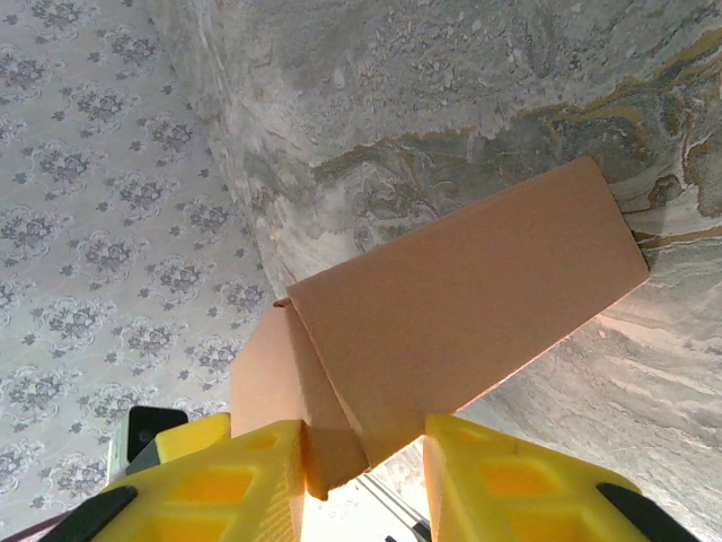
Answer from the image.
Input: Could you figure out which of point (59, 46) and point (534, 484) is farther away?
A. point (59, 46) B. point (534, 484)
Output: A.
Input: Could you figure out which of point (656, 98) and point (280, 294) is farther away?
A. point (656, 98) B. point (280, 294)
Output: B.
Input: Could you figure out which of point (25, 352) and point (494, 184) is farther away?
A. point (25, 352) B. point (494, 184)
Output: A.
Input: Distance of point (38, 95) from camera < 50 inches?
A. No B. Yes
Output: B.
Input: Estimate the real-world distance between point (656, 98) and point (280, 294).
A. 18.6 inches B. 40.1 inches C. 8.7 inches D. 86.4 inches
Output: A.
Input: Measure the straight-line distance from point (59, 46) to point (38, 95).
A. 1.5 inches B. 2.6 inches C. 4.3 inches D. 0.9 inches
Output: B.
